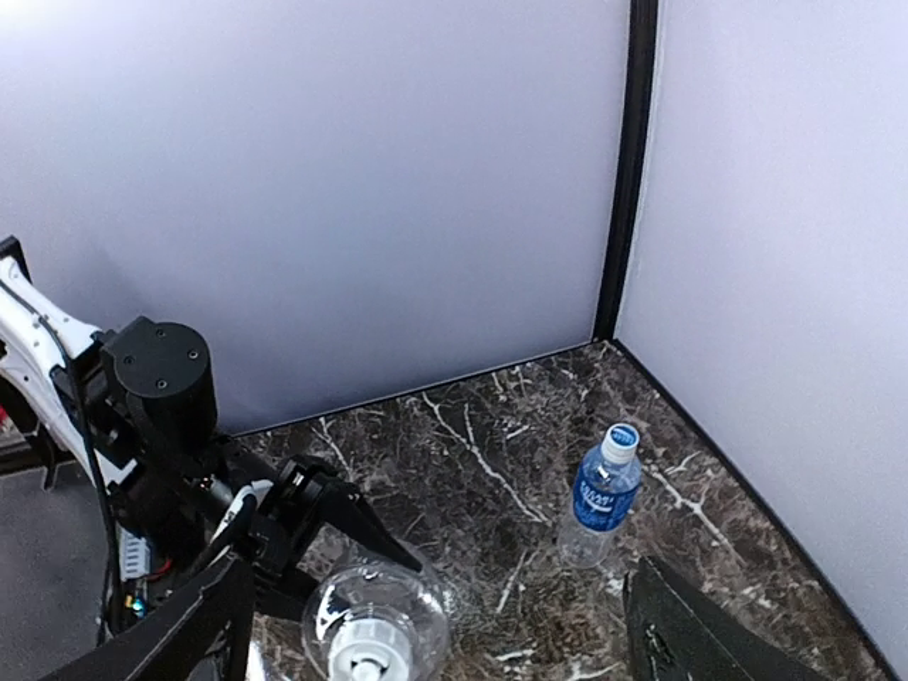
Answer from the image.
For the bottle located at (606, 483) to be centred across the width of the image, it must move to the left.
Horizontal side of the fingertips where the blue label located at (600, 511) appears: right
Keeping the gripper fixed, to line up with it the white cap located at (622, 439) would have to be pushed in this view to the left.
